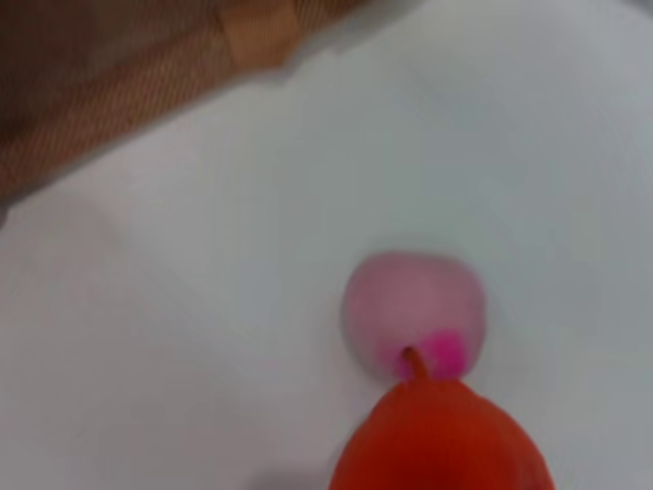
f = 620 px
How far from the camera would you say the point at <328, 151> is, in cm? Approximately 32.5 cm.
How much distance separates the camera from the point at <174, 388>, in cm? Approximately 28.1 cm.
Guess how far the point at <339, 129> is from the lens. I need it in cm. Approximately 32.9 cm.
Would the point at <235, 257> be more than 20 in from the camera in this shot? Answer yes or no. No.
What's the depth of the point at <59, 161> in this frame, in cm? Approximately 27.9 cm.
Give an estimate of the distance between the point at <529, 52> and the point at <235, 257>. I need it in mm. Approximately 216 mm.
